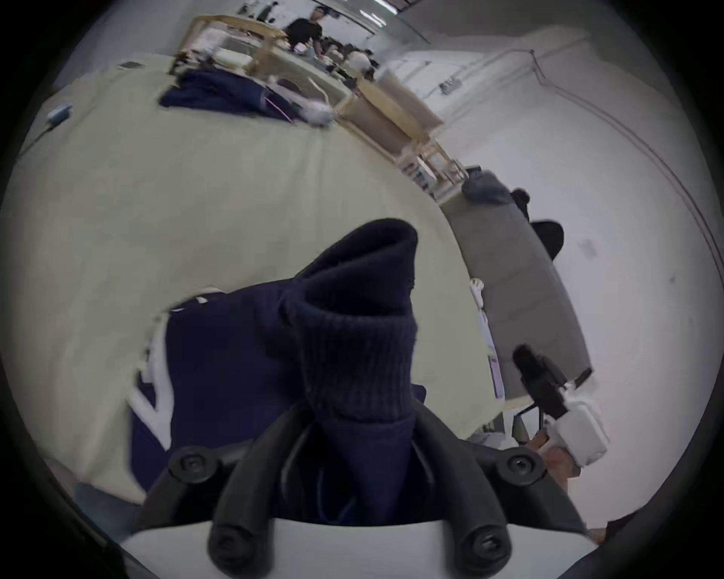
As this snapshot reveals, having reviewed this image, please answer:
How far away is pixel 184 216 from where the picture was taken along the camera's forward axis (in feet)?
0.664

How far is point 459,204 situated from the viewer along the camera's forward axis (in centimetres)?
108.6

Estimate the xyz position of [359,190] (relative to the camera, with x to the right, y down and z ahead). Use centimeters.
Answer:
(-0.7, -26.9, 53.8)

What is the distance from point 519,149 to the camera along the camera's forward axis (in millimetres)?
2005

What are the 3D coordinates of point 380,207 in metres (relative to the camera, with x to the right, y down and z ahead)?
(0.050, -0.229, 0.569)

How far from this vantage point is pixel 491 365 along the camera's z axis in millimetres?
648

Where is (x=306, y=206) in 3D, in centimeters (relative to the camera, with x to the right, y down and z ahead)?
(-10.2, -15.2, 36.3)

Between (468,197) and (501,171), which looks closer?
(468,197)

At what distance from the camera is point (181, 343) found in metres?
0.151

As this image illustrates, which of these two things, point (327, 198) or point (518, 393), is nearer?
point (327, 198)

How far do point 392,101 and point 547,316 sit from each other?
119.0 cm

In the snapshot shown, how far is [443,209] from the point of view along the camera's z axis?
1181mm

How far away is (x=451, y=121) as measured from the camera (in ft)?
8.811

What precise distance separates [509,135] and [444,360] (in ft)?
11.874

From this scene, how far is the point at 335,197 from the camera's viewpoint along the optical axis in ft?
1.450

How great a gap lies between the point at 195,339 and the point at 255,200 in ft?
0.748

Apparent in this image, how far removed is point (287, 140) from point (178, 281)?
17.36 inches

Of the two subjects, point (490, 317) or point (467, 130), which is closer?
point (490, 317)

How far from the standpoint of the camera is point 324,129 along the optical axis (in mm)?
616

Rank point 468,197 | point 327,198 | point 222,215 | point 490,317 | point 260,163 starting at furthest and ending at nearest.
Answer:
point 468,197 → point 490,317 → point 327,198 → point 260,163 → point 222,215

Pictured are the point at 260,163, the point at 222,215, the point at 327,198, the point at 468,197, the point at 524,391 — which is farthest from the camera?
the point at 468,197

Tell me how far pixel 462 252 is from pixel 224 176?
3.435 feet
